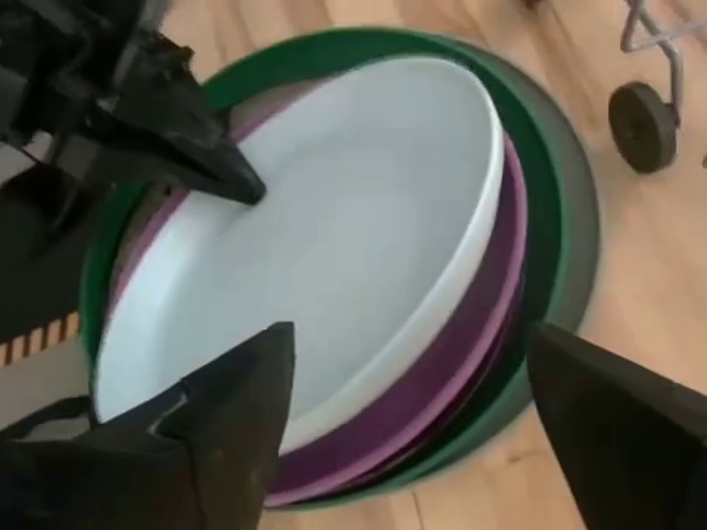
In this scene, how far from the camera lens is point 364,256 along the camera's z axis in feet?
0.676

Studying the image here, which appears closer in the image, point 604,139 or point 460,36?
point 604,139

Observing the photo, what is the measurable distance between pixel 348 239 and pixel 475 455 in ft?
0.366

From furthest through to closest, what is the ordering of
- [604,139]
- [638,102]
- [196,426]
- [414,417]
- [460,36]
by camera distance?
1. [460,36]
2. [604,139]
3. [638,102]
4. [414,417]
5. [196,426]

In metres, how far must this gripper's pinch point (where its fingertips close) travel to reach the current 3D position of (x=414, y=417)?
0.071

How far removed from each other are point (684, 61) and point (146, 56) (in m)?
0.265

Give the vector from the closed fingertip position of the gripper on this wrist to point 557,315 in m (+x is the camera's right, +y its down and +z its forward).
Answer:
(0.064, 0.003, 0.078)

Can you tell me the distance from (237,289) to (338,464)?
0.318 feet

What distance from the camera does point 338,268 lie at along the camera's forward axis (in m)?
0.210

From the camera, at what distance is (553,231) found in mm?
196

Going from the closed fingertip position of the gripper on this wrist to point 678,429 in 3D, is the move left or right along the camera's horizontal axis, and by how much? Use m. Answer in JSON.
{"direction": "right", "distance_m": 0.025}

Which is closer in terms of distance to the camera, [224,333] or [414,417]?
[414,417]

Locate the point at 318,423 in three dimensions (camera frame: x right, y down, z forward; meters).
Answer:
(-0.010, 0.047, 0.145)

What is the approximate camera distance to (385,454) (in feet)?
0.561

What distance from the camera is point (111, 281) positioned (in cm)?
26.9

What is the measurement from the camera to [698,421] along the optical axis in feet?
0.198

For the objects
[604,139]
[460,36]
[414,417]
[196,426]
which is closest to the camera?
[196,426]

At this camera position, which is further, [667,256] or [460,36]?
[460,36]

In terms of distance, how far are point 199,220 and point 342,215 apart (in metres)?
0.082

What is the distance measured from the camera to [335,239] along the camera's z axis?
0.217 m

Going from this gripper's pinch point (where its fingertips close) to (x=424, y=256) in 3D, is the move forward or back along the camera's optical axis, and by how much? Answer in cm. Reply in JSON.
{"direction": "forward", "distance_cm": 8.1}

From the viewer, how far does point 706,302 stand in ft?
0.653

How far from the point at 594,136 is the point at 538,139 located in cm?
5.5

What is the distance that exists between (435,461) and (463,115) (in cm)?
13.7

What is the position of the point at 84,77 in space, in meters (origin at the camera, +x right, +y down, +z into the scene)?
(-0.106, -0.075, 0.194)

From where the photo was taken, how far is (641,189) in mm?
225

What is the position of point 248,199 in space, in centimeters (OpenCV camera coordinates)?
(-5.3, -3.3, 24.7)
